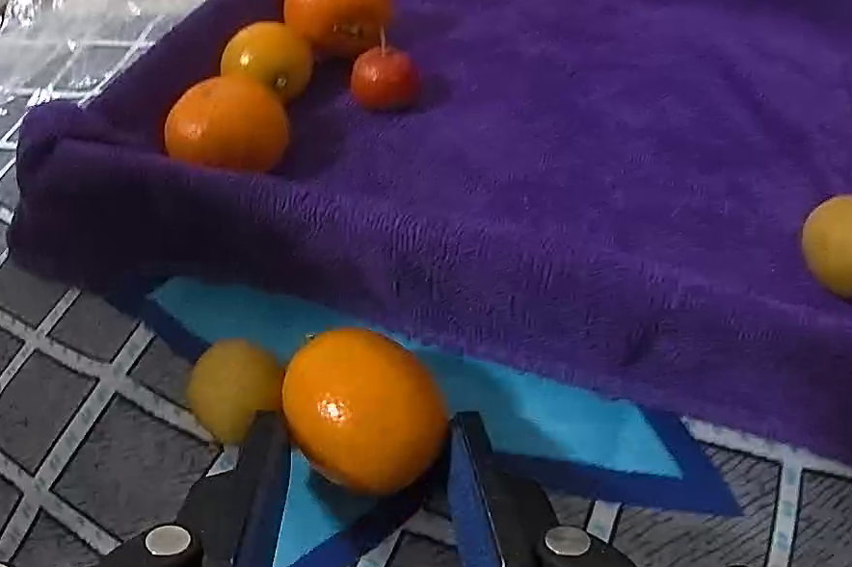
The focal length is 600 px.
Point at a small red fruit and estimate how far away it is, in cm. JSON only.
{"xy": [385, 78], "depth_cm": 19.1}
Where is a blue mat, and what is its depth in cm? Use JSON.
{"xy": [558, 423], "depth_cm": 12.6}
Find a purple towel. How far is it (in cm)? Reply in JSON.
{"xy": [547, 122], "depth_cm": 18.4}
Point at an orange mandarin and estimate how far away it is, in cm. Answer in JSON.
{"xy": [363, 406], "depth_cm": 10.7}
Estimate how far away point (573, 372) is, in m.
0.125
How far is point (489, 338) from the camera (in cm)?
13.0
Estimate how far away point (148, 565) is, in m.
0.072
